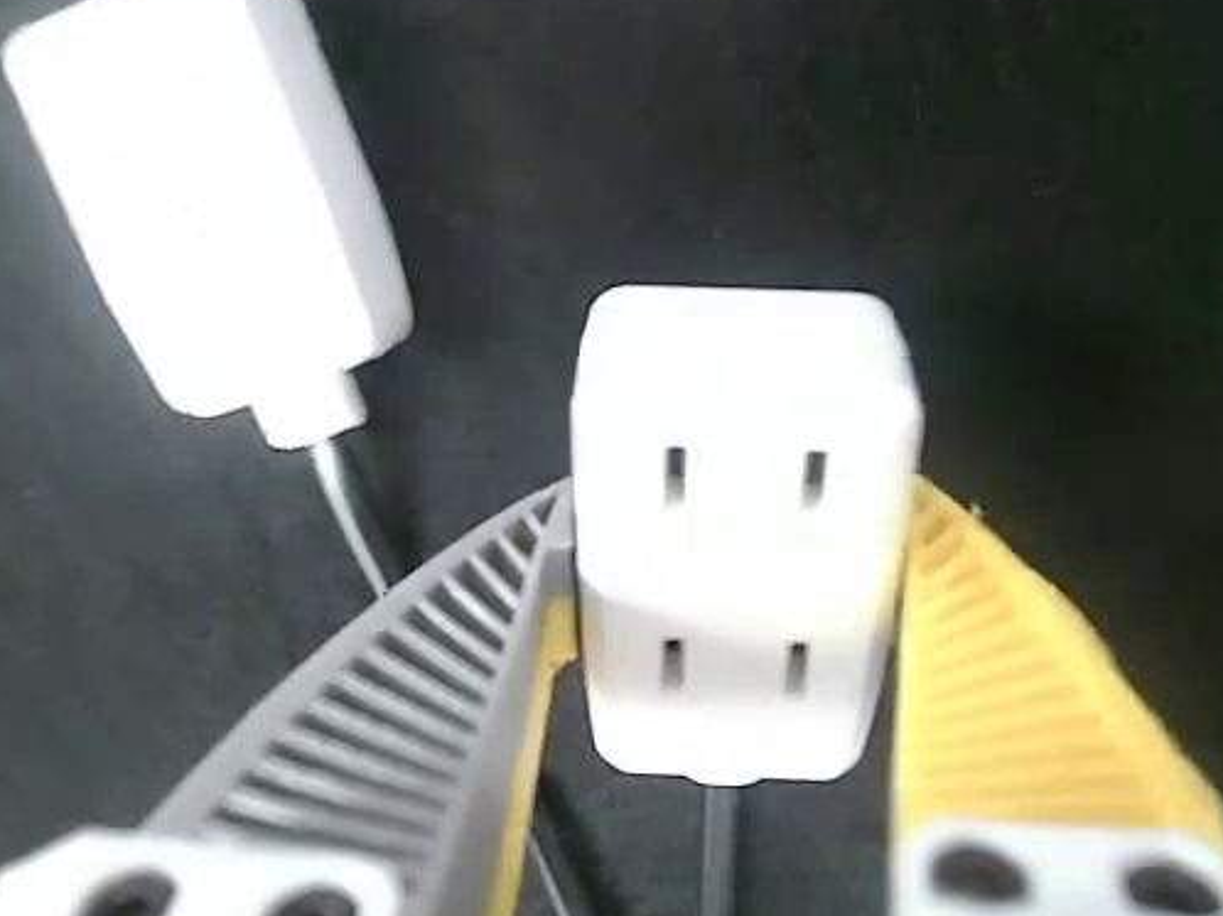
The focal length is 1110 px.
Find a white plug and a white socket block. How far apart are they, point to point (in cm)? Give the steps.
White plug: at (182, 109), depth ≈ 13.1 cm
White socket block: at (742, 418), depth ≈ 9.8 cm
Gap in the image plane ≈ 7.2 cm
Depth gap = 13.1 − 9.8 = 3.3 cm
Distance = √(gap in the image plane² + depth gap²) = √(7.2² + 3.3²) = 7.9 cm
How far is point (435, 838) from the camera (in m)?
0.080
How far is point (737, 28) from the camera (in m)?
0.141
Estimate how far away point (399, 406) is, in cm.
15.2
